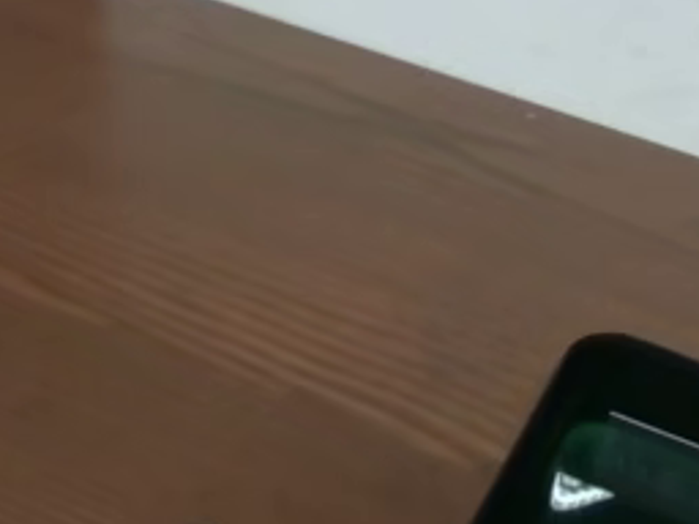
Input: Depth of pixel column 383, row 31 from the viewer, in mm? Reply in plain English.
Output: Measured from the camera, pixel column 383, row 31 is 652 mm away.
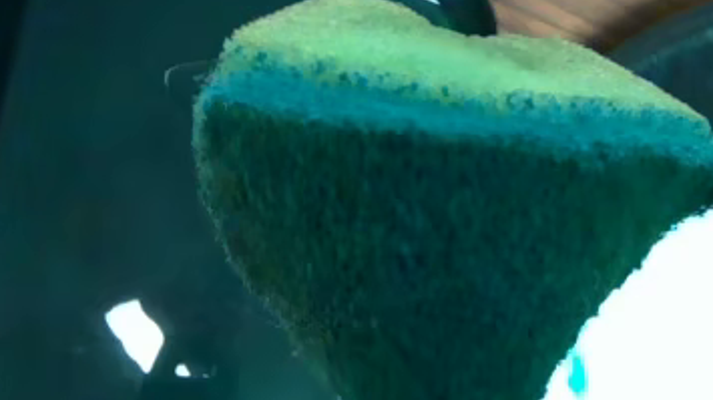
Input: Depth of pixel column 507, row 346 from the viewer, in mm? Reply in plain English.
Output: Measured from the camera, pixel column 507, row 346 is 62 mm away.
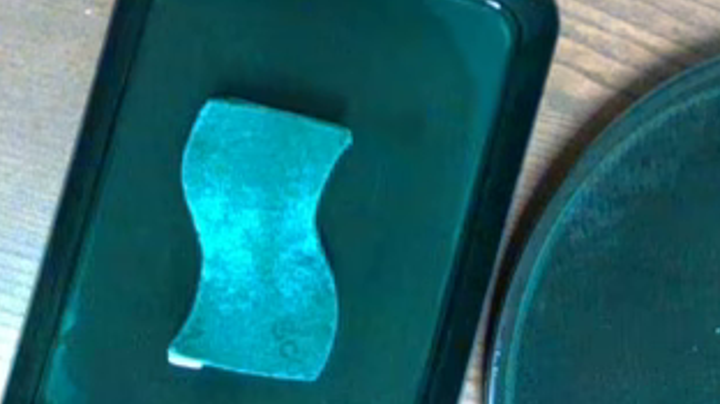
Input: Depth of pixel column 465, row 262 from the viewer, in mm? Reply in plain English.
Output: Measured from the camera, pixel column 465, row 262 is 364 mm away.
